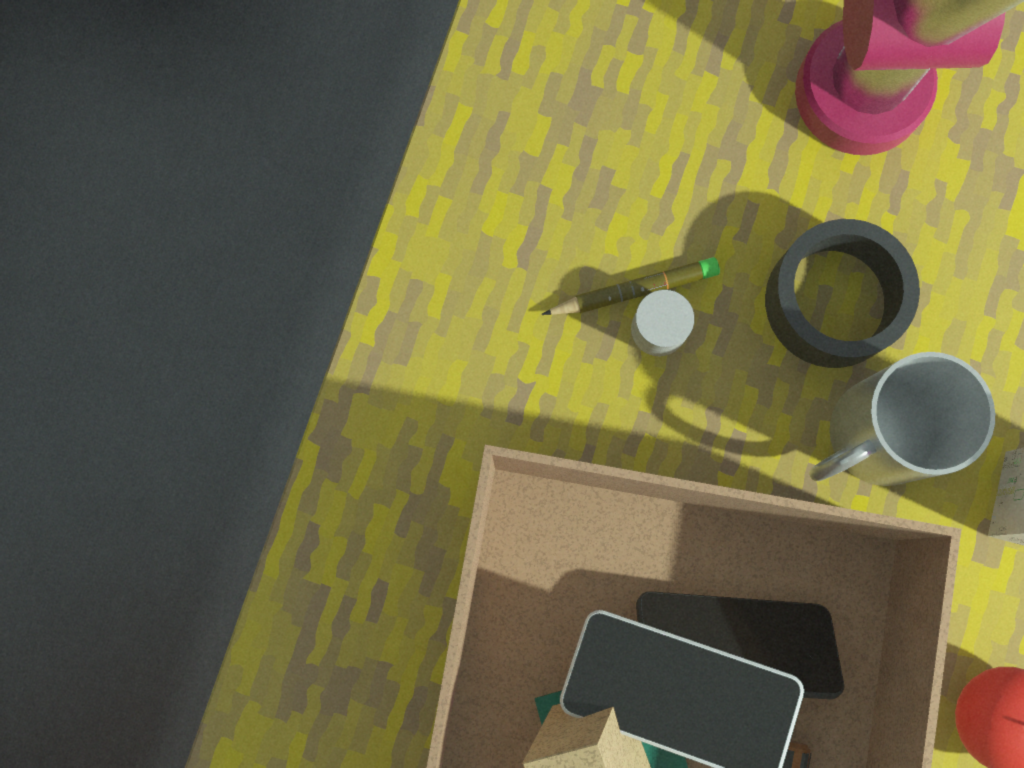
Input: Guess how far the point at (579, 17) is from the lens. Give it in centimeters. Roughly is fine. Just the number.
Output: 97
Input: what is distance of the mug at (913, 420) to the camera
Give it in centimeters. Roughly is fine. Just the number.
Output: 93
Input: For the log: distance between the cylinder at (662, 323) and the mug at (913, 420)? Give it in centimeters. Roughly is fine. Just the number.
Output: 20
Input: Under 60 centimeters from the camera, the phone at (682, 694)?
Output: No.
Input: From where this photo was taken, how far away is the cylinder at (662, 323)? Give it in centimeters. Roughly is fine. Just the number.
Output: 90
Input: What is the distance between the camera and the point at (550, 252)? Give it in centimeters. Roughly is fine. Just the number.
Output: 95
